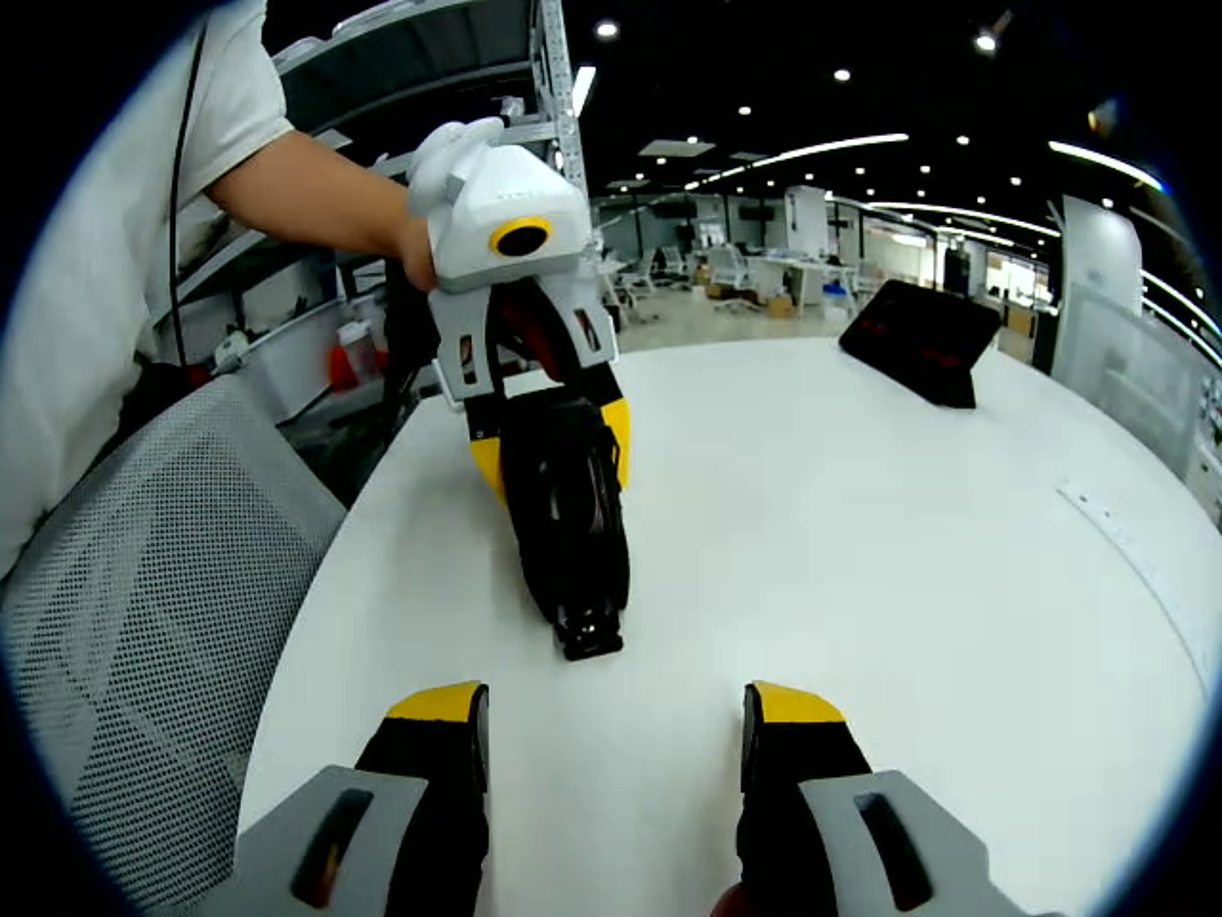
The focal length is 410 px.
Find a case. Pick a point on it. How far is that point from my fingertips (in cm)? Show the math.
Where the fingertips would meet: pixel (629, 669), depth ≈ 12.5 cm
Case: pixel (569, 516), depth ≈ 15.6 cm
Forward = object depth − fingertip depth = 15.6 − 12.5 = 3.1 cm
Right of the fingertips ≈ -2.3 cm
Down from the fingertips ≈ -4.9 cm
Distance = √(forward² + right² + down²) = √(3.1² + (-2.3)² + (-4.9)²) = 6.2 cm
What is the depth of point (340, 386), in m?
1.017
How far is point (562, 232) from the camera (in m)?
0.154
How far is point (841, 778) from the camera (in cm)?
5.4
